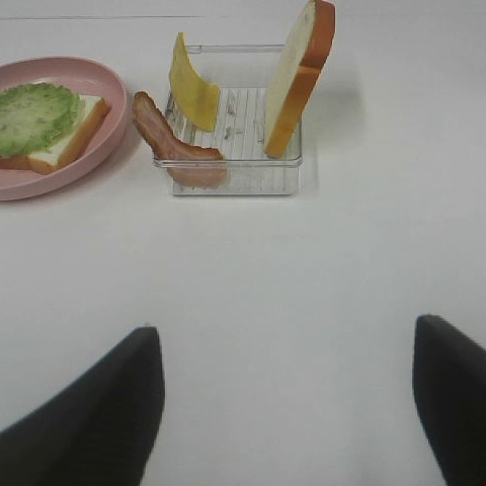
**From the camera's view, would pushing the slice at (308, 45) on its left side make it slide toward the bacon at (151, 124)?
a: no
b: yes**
a: no

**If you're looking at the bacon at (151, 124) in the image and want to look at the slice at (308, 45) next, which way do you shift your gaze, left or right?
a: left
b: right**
b: right

